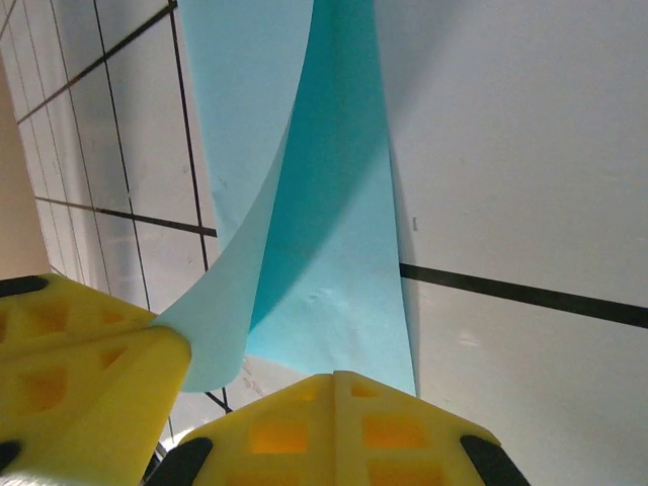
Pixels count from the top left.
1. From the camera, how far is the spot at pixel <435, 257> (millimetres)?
Maybe 102 mm.
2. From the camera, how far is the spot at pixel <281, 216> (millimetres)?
Maybe 146 mm.
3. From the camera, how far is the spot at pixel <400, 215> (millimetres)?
Maybe 108 mm.
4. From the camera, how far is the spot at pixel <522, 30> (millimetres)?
Maybe 77 mm.
